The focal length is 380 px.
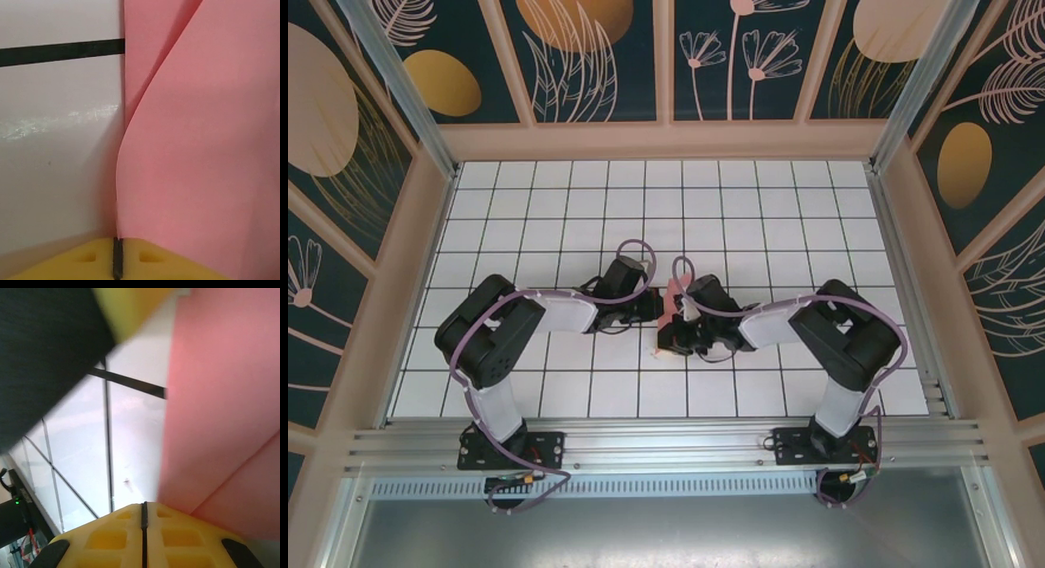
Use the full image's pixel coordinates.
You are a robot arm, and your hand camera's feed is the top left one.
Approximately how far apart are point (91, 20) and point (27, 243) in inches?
2.18

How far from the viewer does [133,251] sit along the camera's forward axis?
84 mm

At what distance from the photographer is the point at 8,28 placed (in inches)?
3.15

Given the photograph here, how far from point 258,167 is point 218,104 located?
1.15 inches

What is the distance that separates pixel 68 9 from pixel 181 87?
0.04m

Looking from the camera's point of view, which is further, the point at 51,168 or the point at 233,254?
the point at 233,254

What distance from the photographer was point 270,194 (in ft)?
0.43

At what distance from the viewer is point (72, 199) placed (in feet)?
0.30

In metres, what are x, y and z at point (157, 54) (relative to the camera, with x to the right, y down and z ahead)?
(0.005, -0.023, 0.101)

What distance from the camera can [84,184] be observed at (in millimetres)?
92

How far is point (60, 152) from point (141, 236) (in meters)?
0.03

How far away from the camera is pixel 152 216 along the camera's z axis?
0.324 feet

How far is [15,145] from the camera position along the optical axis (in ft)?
0.27

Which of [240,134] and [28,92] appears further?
[240,134]

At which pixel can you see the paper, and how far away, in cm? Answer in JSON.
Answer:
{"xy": [228, 137], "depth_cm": 11.3}

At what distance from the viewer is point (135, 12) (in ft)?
0.32

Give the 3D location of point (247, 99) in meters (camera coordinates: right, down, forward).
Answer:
(0.032, -0.013, 0.116)
